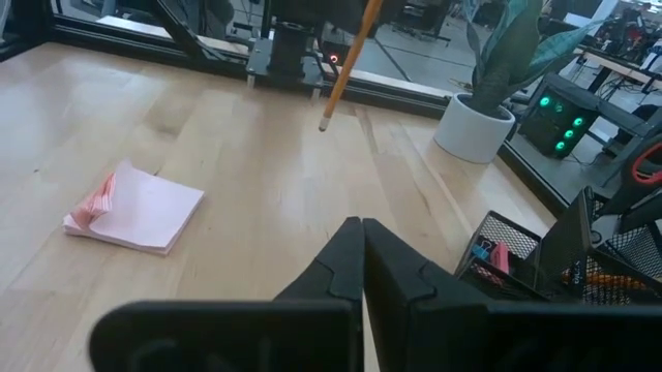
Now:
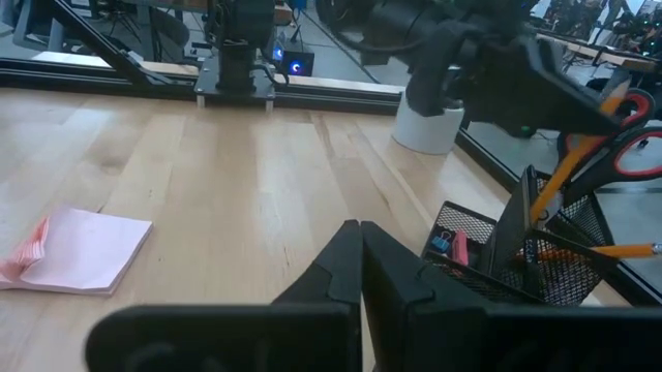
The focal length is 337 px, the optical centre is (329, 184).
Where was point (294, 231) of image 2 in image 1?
[336, 220]
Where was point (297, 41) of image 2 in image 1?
[338, 33]
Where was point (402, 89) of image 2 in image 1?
[449, 94]
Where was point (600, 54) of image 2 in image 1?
[652, 81]
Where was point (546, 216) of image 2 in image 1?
[599, 239]
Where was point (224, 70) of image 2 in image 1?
[276, 53]
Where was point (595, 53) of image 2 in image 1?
[647, 79]
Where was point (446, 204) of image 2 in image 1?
[490, 213]
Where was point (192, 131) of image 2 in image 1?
[242, 109]
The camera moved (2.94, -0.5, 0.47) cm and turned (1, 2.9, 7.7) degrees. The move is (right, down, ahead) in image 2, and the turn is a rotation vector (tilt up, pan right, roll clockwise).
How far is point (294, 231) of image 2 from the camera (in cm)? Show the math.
Same point in image 1: (336, 220)
Lens distortion: small
With the camera's turn undone = (336, 220) rotated by (-1, -2.9, -7.7) degrees = (324, 226)
Shift in x = 324 - 294 = 30 px
Pixels from centre = 324 - 329 = -5 px
Depth = (focal length * move right - pixels from centre * move ahead) / shift = (337 * 2.94 - (-5) * 0.47) / 30 = (990.78 - (-2.35)) / 30 = 993.13 / 30 = 33.1 cm
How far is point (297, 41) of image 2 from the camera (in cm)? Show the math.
Same point in image 1: (338, 33)
Lens distortion: small
With the camera's turn undone = (338, 33) rotated by (-1, -2.9, -7.7) degrees = (301, 41)
Shift in x = 301 - 297 = 4 px, too small to triangulate
Depth by eye ≈ 260.8 cm
